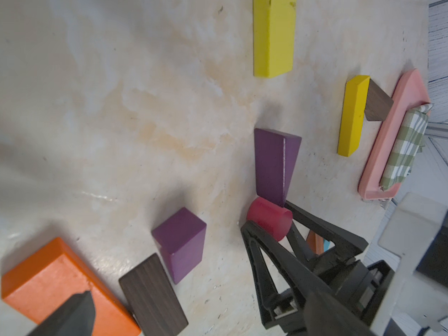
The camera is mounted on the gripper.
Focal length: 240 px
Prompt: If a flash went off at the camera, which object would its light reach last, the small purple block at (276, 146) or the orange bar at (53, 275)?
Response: The small purple block

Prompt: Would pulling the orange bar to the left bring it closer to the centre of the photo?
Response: No

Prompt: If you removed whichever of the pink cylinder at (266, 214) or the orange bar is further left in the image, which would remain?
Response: The pink cylinder

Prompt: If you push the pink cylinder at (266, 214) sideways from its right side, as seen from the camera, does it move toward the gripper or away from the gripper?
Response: Toward the gripper

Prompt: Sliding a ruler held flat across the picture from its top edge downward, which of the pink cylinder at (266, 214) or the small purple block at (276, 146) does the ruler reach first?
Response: The small purple block

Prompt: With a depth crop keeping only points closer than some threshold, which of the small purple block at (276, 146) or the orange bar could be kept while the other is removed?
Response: The orange bar

